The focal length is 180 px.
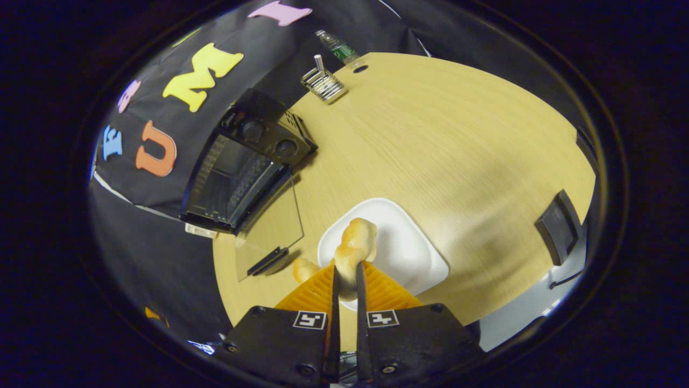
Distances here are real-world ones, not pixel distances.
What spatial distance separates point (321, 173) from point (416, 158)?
0.17m

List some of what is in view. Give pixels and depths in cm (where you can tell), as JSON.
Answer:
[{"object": "black block", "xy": [560, 226]}, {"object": "oven", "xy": [242, 167]}, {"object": "white plate", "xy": [403, 253], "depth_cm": 18.4}]

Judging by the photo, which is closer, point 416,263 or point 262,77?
point 416,263

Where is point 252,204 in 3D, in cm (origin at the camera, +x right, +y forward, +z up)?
(-22.4, 37.4, -1.8)

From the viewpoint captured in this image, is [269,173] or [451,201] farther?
[269,173]

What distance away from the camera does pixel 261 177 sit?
33.5 cm

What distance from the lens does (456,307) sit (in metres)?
0.12

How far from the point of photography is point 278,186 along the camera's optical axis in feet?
1.13

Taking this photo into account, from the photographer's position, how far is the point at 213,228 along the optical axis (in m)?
0.33

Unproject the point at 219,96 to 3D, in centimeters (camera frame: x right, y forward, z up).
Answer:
(-55.5, 46.6, 50.3)

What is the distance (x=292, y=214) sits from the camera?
323 millimetres

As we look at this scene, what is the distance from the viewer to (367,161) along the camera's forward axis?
263 mm

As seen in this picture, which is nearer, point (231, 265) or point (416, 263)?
point (416, 263)

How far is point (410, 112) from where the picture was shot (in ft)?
0.81

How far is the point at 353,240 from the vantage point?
14.3 cm

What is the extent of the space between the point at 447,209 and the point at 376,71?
44.7 centimetres

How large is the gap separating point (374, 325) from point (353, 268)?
0.236 feet

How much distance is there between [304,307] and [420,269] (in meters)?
0.14
